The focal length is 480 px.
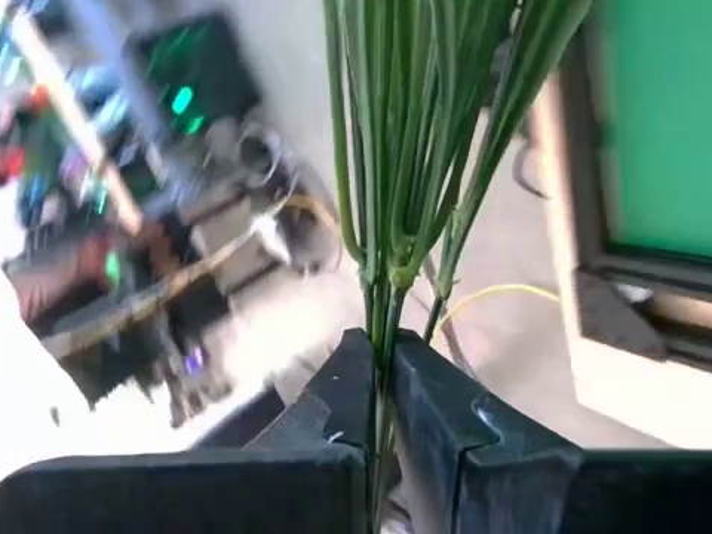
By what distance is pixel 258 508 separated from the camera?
1.37 inches

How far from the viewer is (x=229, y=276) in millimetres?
3239

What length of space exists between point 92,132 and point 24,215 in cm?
66.1

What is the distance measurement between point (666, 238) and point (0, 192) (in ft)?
10.653

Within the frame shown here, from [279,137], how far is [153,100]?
2.152ft

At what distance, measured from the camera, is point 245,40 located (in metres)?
2.333

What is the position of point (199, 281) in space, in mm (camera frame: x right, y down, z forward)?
(-925, 83, 2797)

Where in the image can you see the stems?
[396, 163]

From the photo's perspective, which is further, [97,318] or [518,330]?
[97,318]

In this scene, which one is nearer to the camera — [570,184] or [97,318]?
[570,184]

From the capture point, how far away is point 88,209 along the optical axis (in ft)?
8.422

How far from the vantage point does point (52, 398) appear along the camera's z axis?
111.02 inches

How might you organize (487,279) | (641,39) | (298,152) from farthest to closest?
(298,152)
(487,279)
(641,39)

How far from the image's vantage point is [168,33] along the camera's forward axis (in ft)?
7.254

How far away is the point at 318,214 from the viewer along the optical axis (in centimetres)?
271.7

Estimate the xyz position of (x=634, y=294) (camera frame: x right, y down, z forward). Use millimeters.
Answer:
(191, 19, 336)

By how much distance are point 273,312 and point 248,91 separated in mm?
1710

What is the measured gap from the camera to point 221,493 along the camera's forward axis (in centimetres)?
3.4
